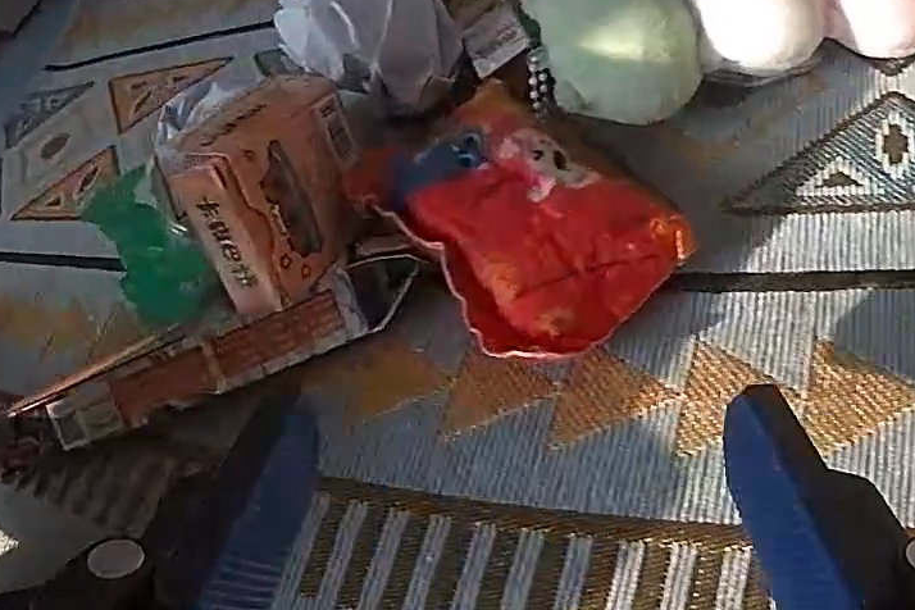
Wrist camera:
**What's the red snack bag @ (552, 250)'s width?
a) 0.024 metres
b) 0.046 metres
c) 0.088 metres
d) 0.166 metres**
b

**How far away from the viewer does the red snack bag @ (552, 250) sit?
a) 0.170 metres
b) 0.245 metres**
a

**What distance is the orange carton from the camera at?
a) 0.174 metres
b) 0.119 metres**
a

